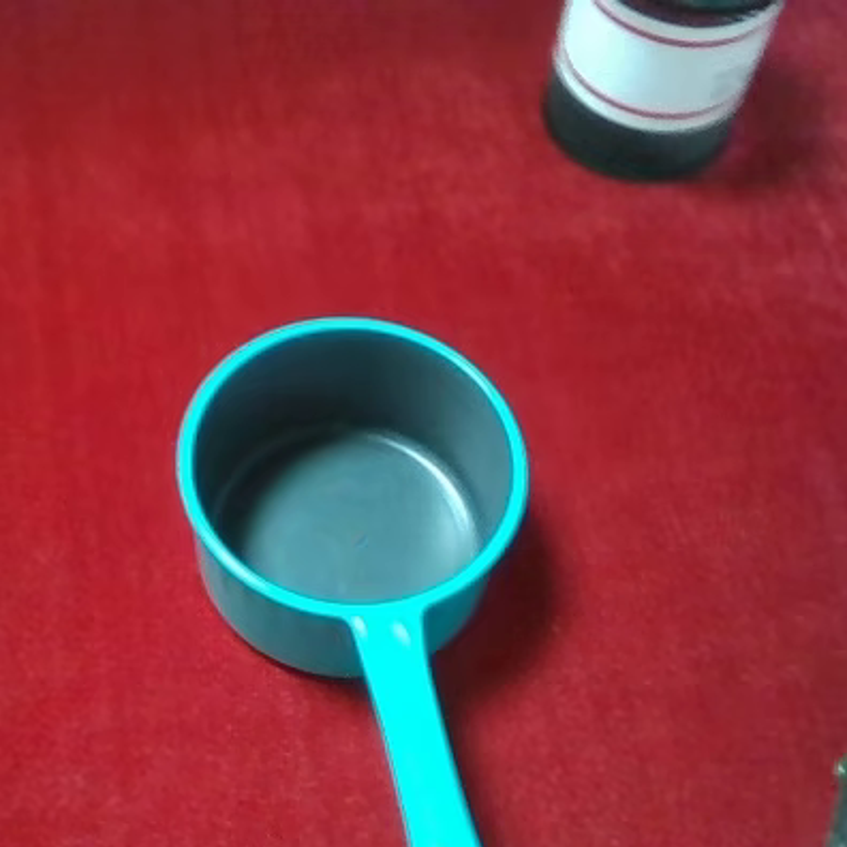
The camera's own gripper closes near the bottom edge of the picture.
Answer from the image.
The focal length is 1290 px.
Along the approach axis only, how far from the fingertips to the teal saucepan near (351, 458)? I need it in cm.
Something like 35.4 cm.
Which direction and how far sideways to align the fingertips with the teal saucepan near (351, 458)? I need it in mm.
Best guess: 40 mm right.
